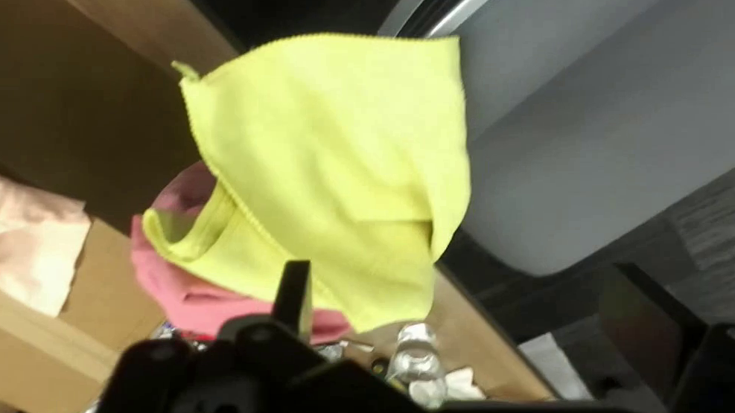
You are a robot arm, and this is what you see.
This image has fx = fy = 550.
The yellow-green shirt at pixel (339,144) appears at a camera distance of twelve inches.
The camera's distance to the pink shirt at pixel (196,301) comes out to thirteen inches.
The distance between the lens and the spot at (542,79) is twelve inches.
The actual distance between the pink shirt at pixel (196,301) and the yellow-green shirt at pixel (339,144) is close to five inches.
